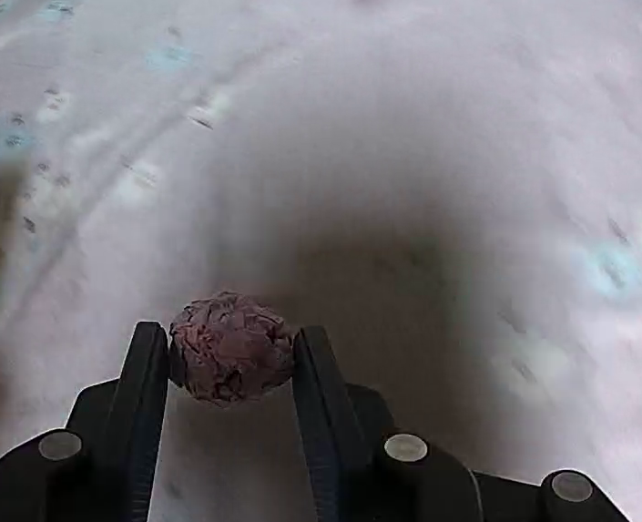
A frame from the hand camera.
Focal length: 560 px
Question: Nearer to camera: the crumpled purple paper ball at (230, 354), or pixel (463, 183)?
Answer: The crumpled purple paper ball at (230, 354)

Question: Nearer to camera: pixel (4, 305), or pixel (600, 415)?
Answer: Pixel (600, 415)

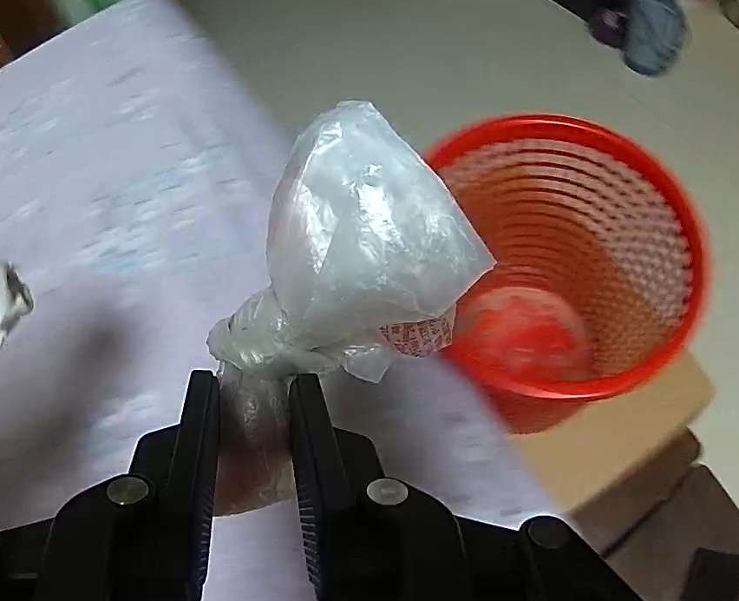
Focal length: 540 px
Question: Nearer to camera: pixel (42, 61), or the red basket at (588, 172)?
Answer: The red basket at (588, 172)

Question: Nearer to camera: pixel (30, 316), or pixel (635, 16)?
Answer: Pixel (30, 316)

